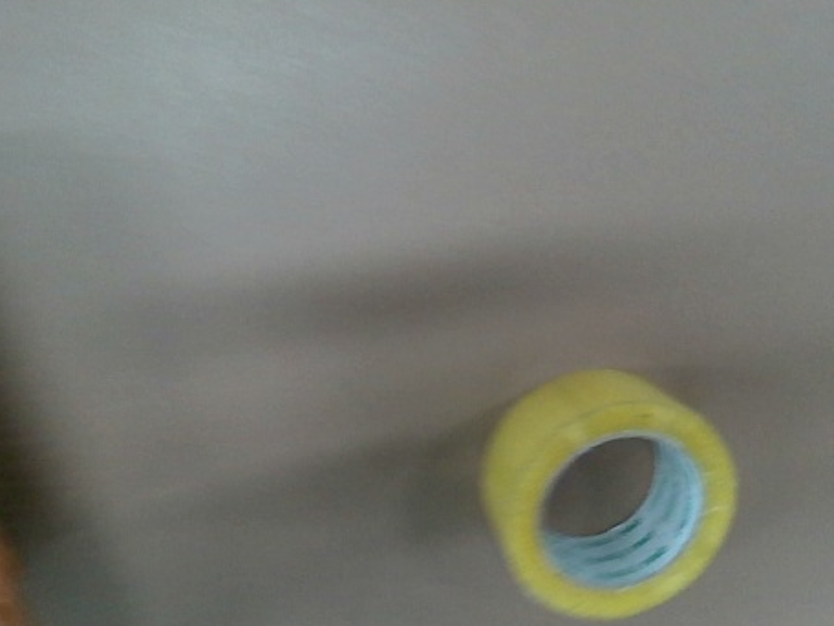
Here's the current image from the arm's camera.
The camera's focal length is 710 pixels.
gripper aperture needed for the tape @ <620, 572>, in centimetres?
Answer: 10.6 cm, roughly.
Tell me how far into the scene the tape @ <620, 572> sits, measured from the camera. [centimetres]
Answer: It's 33.6 cm away.
